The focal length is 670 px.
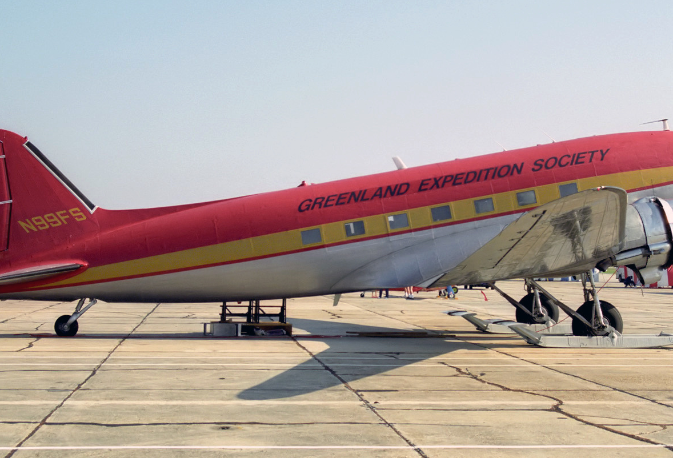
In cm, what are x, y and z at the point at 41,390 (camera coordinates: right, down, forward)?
(-488, 267, 1122)

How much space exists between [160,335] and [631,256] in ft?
43.8

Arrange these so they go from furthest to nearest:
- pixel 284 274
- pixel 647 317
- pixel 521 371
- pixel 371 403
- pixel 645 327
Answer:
pixel 647 317
pixel 645 327
pixel 284 274
pixel 521 371
pixel 371 403

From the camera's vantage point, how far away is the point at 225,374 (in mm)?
13178

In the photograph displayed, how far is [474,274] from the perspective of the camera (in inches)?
687

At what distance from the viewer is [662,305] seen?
35788mm

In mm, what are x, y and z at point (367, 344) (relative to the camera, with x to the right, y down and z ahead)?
(836, 3101, 18081)

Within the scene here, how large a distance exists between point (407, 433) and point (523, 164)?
1119 centimetres

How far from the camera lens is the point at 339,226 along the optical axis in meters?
18.2

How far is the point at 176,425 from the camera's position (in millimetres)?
9051

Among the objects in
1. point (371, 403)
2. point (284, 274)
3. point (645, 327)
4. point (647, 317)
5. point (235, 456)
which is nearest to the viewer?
point (235, 456)

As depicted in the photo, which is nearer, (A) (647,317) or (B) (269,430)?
(B) (269,430)

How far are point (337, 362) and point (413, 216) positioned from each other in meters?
5.23

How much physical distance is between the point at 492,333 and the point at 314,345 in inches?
219

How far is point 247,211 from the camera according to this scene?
18.2 m

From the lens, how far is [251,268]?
17978 mm

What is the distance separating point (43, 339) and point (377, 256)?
932cm

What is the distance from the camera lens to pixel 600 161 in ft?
59.4

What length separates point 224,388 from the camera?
38.4ft

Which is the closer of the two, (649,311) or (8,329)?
(8,329)

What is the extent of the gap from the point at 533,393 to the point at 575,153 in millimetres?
8785

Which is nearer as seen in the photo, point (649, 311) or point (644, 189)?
point (644, 189)

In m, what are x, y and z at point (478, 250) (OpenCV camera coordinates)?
(3.35, 0.51, 15.89)
